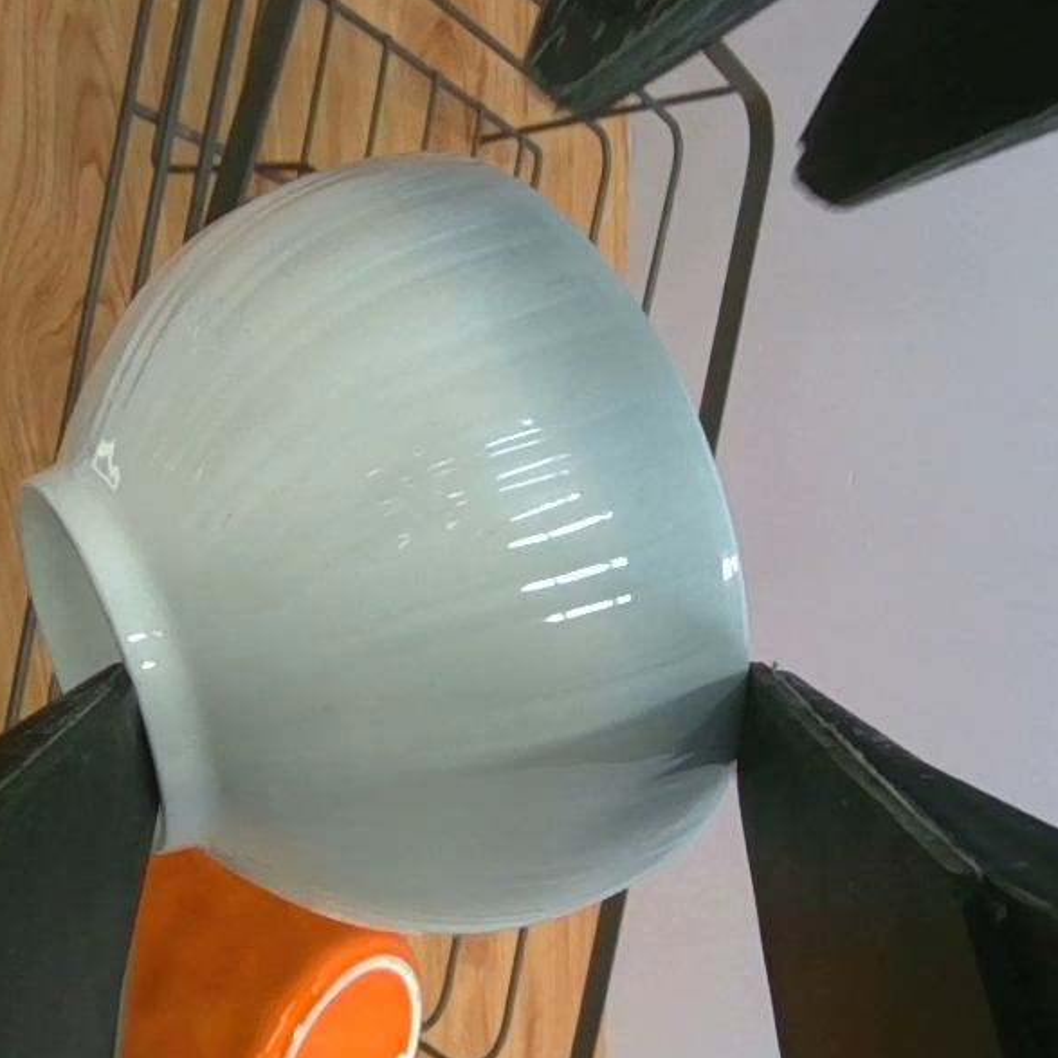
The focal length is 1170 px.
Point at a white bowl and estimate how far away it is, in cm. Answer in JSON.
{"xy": [379, 532], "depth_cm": 12.7}
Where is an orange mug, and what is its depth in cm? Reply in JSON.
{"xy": [276, 995], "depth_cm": 31.3}
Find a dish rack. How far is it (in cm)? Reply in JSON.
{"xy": [395, 18], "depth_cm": 43.4}
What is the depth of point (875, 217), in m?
0.525
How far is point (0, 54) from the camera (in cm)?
31.2
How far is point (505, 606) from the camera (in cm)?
12.7
